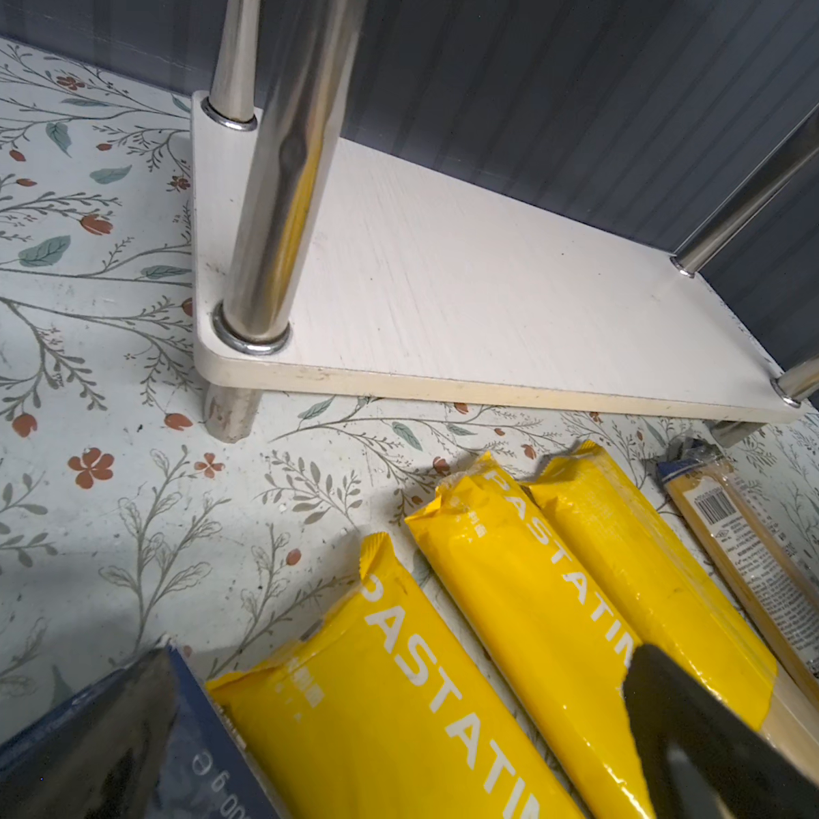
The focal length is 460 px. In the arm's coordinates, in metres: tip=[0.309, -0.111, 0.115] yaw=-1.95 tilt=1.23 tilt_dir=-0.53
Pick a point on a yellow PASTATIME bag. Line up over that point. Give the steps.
Yellow PASTATIME bag: pixel (551, 629)
Spot straight below the gripper: (297, 744)
Offset right in the image ≈ 0.108 m
Offset up in the image ≈ 0.044 m
Image right, in the arm's axes = (cos(yaw), sin(yaw)) = (cos(-1.95), sin(-1.95)) = (-0.370, -0.929)
Image up, in the arm's axes = (-sin(yaw), cos(yaw)) = (0.929, -0.370)
Move = offset right × image right + offset up × image up = 0.108 × (-0.370, -0.929) + 0.044 × (0.929, -0.370) = (0.001, -0.117) m
Target = tip + move = (0.309, -0.111) + (0.001, -0.117) = (0.310, -0.228) m
Length of the move = √(0.001² + (-0.117)²) = 0.117 m
Lined up to begin with (within 0.02 m)? 0.117 ≥ 0.02, so no
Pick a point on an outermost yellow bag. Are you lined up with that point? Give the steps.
Outermost yellow bag: pixel (624, 544)
Spot straight below the gripper: (297, 744)
Offset right in the image ≈ 0.177 m
Offset up in the image ≈ 0.099 m
Image right, in the arm's axes = (cos(yaw), sin(yaw)) = (cos(-1.95), sin(-1.95)) = (-0.370, -0.929)
Image up, in the arm's axes = (-sin(yaw), cos(yaw)) = (0.929, -0.370)
Move = offset right × image right + offset up × image up = 0.177 × (-0.370, -0.929) + 0.099 × (0.929, -0.370) = (0.026, -0.201) m
Target = tip + move = (0.309, -0.111) + (0.026, -0.201) = (0.335, -0.312) m
Length of the move = √(0.026² + (-0.201)²) = 0.203 m
Lined up (within 0.02 m)? 0.203 ≥ 0.02, so no
